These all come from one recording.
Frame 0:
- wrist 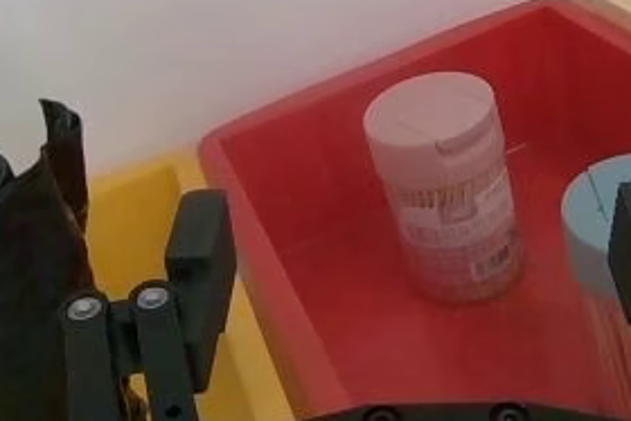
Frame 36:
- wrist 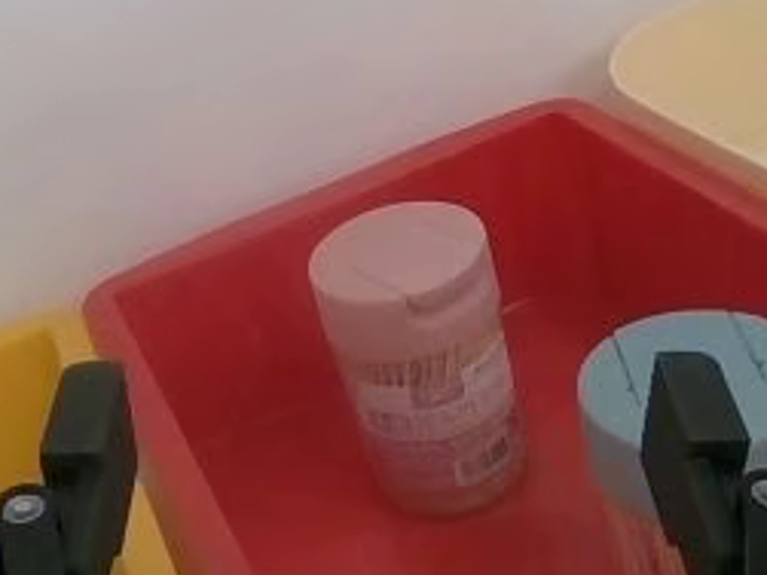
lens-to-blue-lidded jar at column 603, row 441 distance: 26.3 centimeters
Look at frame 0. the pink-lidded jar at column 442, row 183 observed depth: 33.5 centimeters
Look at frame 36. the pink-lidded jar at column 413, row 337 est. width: 4.8 centimeters
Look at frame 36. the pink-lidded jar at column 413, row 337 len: 9.5 centimeters
